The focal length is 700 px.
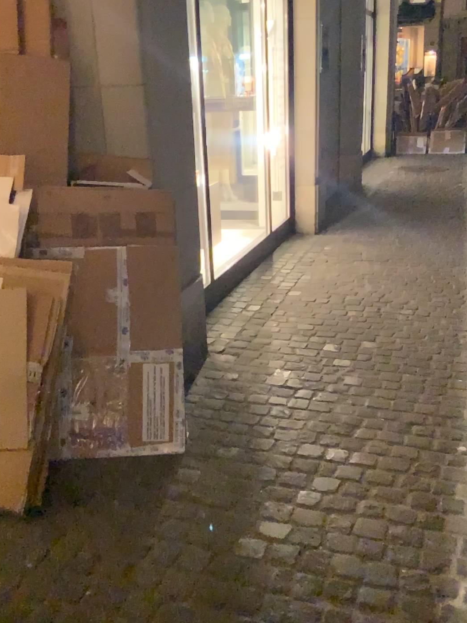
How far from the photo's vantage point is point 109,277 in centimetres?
271

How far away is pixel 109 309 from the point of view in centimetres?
271

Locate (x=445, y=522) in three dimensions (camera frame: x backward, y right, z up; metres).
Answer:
(-2.24, 0.68, -0.68)

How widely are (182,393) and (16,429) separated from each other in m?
0.96

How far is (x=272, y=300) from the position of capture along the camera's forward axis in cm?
456

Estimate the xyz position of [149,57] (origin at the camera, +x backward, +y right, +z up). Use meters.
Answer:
(-2.84, -0.33, 1.01)

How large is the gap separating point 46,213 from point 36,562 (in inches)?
51.7

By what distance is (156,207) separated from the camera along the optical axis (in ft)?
9.13

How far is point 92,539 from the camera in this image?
7.22 ft

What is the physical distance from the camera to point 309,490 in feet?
8.01

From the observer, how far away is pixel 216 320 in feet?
13.8

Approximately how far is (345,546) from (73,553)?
0.84 meters

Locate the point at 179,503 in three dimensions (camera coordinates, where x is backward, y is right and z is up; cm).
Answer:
(-239, -18, -65)

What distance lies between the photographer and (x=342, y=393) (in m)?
3.18

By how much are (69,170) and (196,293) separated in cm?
92

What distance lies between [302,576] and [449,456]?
0.89 m

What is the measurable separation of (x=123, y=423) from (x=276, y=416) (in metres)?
0.67

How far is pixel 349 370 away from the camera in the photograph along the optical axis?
343 cm
